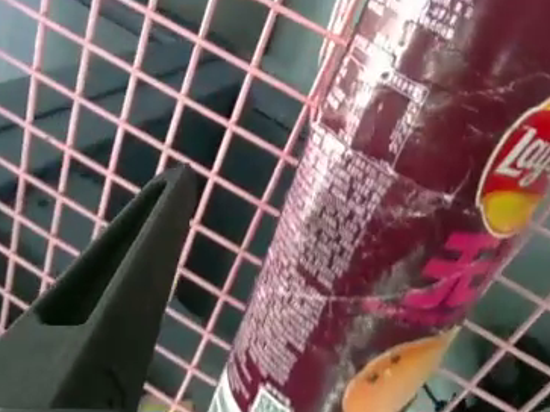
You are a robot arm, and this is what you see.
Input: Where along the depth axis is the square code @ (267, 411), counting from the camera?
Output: It's roughly 0.159 m from the lens.
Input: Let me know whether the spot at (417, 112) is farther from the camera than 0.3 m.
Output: No
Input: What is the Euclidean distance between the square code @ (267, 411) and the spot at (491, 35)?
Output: About 0.126 m, straight-line.
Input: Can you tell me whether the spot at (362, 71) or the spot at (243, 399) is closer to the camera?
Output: The spot at (362, 71) is nearer.
